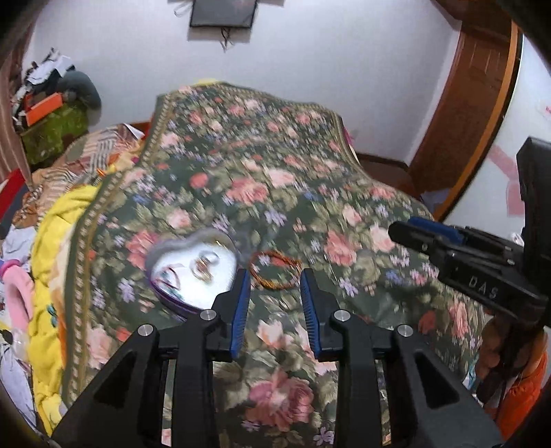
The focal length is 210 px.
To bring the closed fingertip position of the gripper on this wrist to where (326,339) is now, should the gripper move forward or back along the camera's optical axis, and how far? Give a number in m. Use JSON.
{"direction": "back", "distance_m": 0.063}

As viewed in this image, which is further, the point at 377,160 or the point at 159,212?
the point at 377,160

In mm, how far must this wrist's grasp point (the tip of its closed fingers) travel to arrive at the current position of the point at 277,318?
96

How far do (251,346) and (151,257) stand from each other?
133 mm

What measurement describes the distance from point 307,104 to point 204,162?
665mm

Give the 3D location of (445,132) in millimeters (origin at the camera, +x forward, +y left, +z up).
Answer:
(1363, -1567, 828)

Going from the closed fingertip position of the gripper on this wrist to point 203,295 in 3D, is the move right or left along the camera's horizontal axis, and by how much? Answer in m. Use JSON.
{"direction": "left", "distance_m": 0.065}

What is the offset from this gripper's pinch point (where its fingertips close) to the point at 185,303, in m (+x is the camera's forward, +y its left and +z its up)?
(0.029, 0.078, -0.035)

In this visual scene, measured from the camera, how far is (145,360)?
4.8 cm

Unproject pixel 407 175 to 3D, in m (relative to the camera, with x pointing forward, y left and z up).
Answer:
(1.999, -1.461, 0.515)

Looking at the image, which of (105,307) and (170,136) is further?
(170,136)

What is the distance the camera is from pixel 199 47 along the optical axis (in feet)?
3.122

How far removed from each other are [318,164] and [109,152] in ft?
2.797

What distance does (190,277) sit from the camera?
0.189m

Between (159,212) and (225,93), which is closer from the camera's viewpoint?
(159,212)

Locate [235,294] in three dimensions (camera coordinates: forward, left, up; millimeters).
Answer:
(94, 19, -34)

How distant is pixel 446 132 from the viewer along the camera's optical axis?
1.350m

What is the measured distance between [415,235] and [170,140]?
556mm

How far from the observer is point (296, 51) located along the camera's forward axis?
110.8 centimetres

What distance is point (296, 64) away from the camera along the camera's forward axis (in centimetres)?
118.6

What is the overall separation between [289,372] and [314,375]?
0.025 meters

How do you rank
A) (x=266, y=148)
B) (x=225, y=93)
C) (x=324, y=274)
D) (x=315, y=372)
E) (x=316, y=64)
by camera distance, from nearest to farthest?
(x=315, y=372) < (x=324, y=274) < (x=266, y=148) < (x=225, y=93) < (x=316, y=64)

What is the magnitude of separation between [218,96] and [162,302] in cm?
71.3

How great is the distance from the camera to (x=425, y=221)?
0.164 meters

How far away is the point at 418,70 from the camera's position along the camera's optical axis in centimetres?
122.9

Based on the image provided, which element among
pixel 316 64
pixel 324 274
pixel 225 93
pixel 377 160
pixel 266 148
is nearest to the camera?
pixel 324 274

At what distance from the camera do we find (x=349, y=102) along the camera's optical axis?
4.822ft
